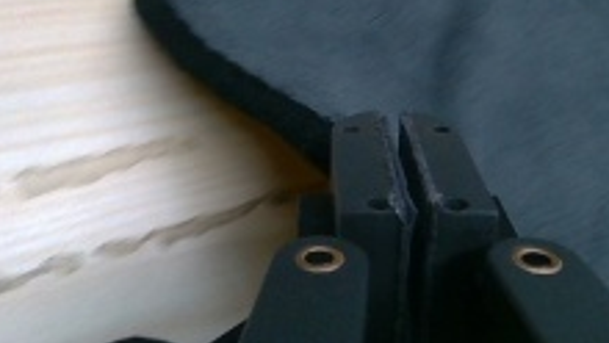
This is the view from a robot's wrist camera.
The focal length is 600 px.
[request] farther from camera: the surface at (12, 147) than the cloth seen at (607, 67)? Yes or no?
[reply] No
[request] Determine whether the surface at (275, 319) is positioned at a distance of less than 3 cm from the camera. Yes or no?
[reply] No
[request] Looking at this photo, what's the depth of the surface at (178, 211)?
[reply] It's 15.7 cm away.
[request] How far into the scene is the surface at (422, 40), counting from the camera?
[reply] Looks like 20.9 cm.
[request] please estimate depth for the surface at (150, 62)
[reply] The camera is 18.0 cm from the surface at (150, 62).
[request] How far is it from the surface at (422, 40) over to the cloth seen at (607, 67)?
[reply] Looks like 7.8 cm.
